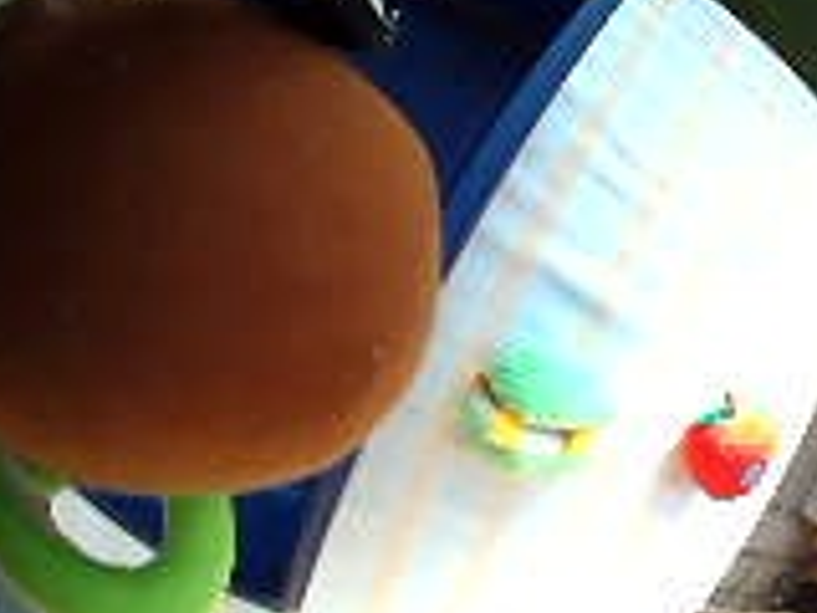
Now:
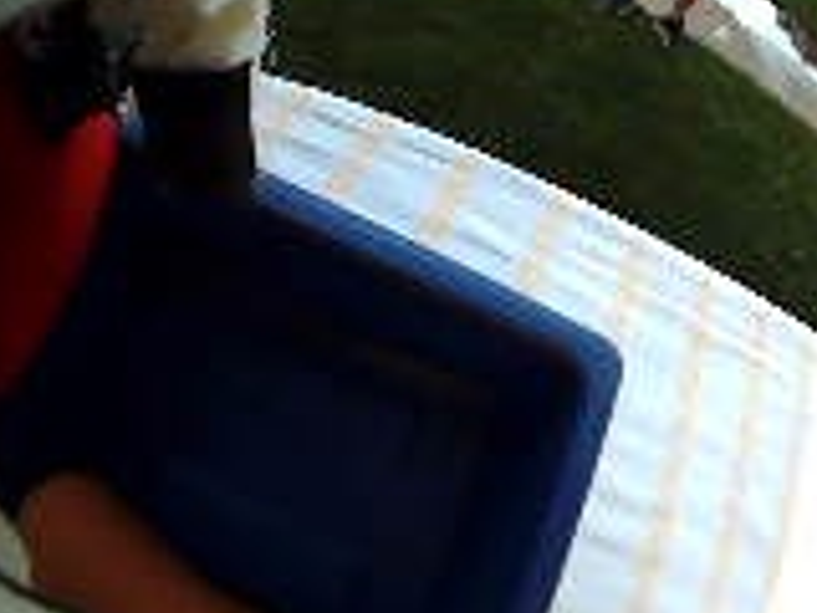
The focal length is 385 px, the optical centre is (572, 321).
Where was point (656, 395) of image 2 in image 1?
[670, 84]
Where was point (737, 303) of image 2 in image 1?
[761, 58]
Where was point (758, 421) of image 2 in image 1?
[762, 151]
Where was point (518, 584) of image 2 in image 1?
[535, 52]
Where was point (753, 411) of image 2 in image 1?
[758, 140]
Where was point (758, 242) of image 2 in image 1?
out of view
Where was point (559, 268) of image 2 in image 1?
out of view
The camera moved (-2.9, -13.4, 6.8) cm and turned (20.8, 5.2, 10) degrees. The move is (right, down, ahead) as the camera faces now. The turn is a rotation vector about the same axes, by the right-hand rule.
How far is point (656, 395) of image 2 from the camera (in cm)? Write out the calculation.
In image 1: (670, 84)
Lens distortion: too large to triangulate
Depth by eye ≈ 25.1 cm
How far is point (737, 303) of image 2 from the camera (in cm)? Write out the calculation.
In image 1: (761, 58)
Lens distortion: too large to triangulate
Depth by eye ≈ 30.4 cm
